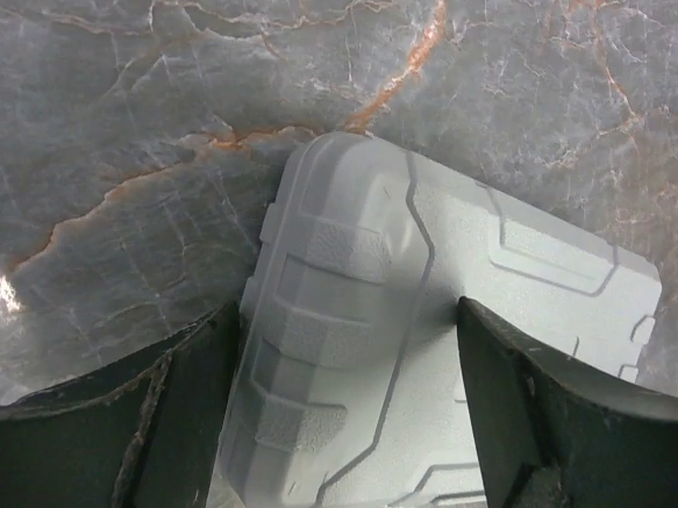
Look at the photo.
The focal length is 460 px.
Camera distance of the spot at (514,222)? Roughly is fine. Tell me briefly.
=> Somewhere near 6 inches.
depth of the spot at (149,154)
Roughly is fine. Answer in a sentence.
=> It's 5 inches away.
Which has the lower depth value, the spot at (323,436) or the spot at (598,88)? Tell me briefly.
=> The spot at (323,436).
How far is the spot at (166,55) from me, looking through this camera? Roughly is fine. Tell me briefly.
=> Around 5 inches.
